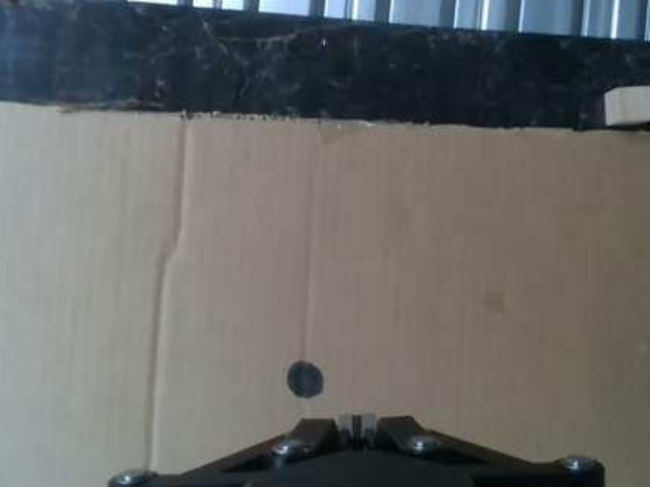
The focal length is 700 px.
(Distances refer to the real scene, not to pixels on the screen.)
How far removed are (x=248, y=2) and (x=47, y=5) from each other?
0.395 feet

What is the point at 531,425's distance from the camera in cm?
41.0

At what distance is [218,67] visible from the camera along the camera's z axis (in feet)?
1.403

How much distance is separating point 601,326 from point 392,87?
0.627 ft

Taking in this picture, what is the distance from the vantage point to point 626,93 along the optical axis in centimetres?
39.7

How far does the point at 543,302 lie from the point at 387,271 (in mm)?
95

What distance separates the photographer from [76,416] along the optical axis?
423mm

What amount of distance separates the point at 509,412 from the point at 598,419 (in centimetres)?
5.3

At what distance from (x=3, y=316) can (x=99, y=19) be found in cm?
18.5

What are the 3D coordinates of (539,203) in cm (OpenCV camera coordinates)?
(12.9, -2.4, 41.2)

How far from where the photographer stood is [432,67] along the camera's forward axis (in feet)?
1.384

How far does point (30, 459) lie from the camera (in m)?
0.425

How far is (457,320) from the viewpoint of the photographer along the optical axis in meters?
0.413

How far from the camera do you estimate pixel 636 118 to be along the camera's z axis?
39.7 cm

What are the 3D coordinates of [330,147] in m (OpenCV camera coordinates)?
(0.003, -0.058, 0.419)

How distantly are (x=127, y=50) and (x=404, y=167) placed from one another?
0.595 ft

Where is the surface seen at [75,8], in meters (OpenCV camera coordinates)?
(-0.150, -0.142, 0.432)

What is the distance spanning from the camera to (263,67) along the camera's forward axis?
16.78 inches
